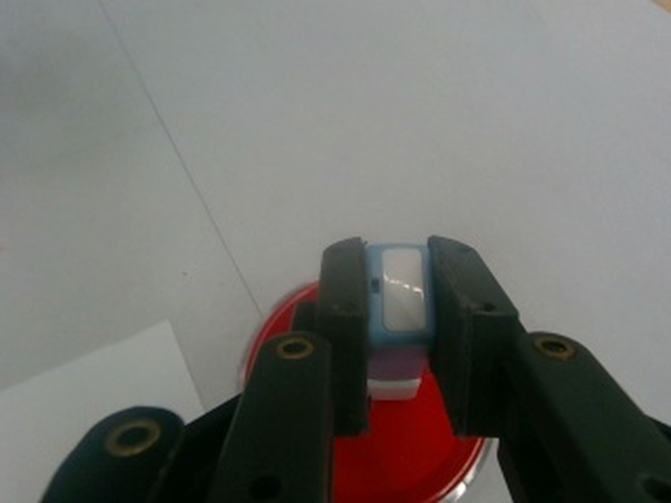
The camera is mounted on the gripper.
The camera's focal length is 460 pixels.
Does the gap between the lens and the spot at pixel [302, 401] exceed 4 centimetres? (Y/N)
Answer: Y
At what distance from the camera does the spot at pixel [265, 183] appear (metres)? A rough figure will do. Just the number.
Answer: 0.20
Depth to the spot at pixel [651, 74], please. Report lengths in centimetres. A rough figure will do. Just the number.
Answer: 24
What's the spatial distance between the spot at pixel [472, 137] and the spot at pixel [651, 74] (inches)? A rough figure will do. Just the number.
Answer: 5
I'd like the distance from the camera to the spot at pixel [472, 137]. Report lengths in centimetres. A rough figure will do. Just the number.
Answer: 21
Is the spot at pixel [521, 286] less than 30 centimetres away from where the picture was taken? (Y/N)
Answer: Y
